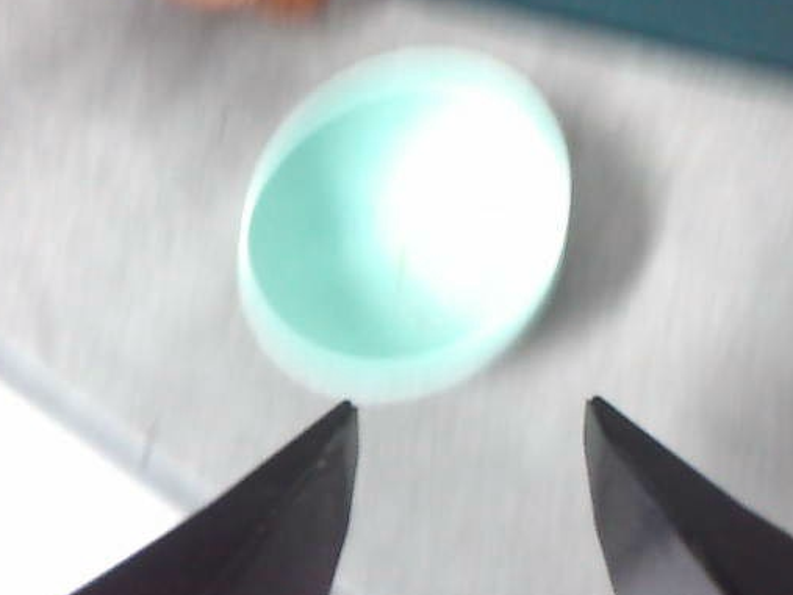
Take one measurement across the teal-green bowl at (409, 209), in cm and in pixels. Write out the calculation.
True span ≈ 16.0 cm
Edges: (369, 400), (440, 49)
Span in pixels = √((440 - 369)² + (400 - 49)²) = 358 px
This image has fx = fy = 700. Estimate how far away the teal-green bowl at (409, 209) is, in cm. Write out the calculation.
Distance = focal length · true span / span in pixels = 700 · 16.0 / 358 = 31.3 cm
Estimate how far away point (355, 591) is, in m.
0.26
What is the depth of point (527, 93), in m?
0.30
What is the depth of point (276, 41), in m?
0.36
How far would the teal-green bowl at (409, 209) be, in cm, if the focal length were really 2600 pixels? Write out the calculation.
Distance = focal length · true span / span in pixels = 2600 · 16.0 / 358 = 116.2 cm
